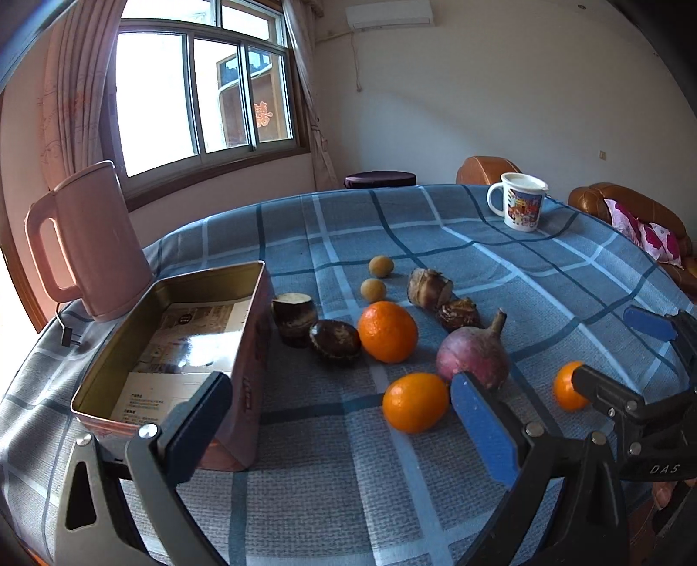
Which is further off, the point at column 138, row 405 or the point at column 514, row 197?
the point at column 514, row 197
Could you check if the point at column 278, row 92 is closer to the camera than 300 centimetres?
yes
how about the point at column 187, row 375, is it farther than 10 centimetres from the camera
yes
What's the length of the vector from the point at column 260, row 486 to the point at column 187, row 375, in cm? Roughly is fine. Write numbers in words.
twelve centimetres
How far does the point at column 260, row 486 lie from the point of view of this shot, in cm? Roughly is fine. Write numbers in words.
twelve centimetres
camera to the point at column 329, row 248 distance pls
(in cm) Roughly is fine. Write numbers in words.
thirty-nine centimetres
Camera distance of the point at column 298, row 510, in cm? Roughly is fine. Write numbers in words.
eleven centimetres
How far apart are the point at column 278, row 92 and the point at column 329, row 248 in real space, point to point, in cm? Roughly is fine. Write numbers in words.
two hundred twenty-six centimetres
